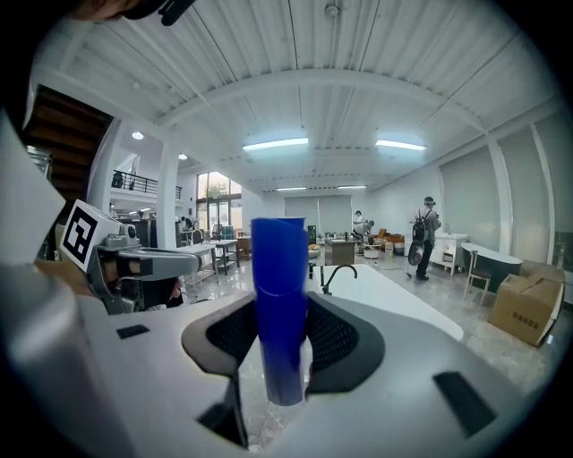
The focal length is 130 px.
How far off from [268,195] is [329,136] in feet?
12.65

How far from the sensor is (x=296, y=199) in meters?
5.81

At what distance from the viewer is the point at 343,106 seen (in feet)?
5.12

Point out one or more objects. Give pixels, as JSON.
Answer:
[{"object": "blue bottle", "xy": [279, 294]}]

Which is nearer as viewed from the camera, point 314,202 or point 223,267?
point 223,267

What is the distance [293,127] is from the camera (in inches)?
84.48

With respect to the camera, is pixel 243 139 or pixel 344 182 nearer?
pixel 243 139

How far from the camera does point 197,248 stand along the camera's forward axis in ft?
7.45

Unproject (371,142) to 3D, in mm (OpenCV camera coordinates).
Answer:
(1880, -1872, 2451)

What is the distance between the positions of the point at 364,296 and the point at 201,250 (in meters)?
2.52

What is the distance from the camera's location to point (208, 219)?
609.4cm

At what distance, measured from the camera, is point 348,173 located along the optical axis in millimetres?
4424

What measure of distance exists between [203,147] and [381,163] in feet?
15.49

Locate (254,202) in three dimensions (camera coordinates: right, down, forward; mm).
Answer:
(-1440, -1056, 5882)

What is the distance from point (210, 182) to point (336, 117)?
6.25m

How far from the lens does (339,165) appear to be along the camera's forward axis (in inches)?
148.92

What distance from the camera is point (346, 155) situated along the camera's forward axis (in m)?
2.83

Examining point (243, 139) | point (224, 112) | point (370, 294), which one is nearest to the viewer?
point (370, 294)
